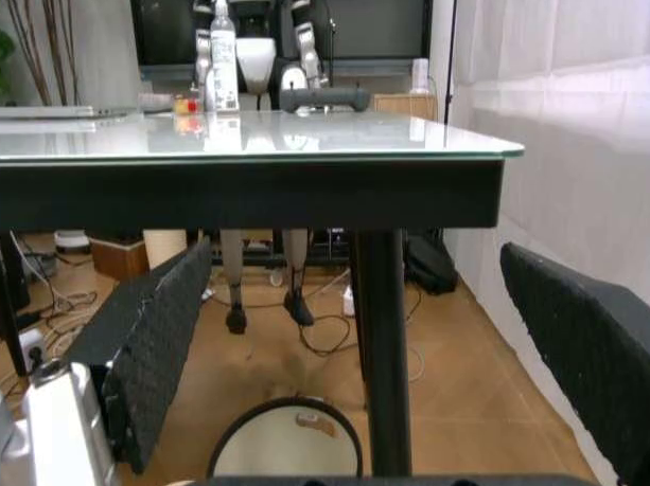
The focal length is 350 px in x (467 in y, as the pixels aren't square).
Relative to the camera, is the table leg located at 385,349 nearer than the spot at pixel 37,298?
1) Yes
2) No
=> 1) Yes
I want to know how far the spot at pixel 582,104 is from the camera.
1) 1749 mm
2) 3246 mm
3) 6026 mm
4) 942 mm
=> 4) 942 mm
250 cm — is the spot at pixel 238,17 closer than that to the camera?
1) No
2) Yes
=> 2) Yes
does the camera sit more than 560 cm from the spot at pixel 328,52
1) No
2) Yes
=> 1) No
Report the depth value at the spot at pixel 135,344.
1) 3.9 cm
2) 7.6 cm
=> 2) 7.6 cm
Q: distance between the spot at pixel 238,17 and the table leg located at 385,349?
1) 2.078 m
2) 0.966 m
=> 2) 0.966 m
